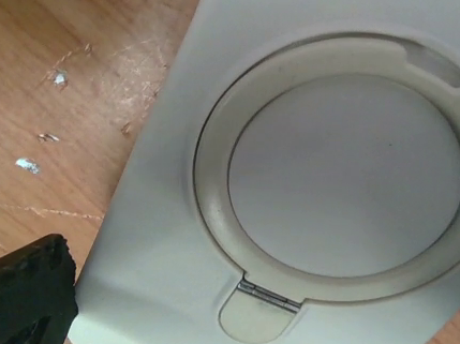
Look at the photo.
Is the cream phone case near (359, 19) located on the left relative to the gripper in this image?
No

